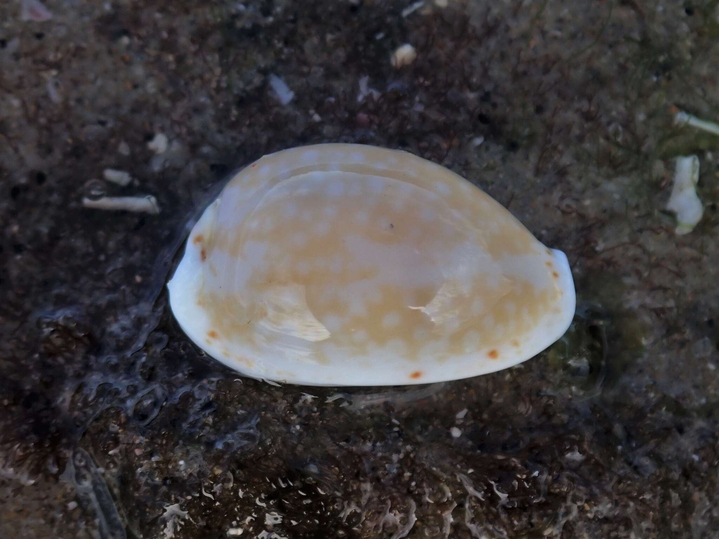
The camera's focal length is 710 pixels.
What's the minimum gripper opening that fits around the cowry shell? I need it in meters. No need to be exact.
=> 0.01 metres, roughly.
Find the distance between the cowry shell and the camera. I need it in meters. No need to be exact.
=> The depth is 0.03 metres.
How much length does the cowry shell have? I need it in meters. No need to be exact.
=> It comes to about 0.02 metres.
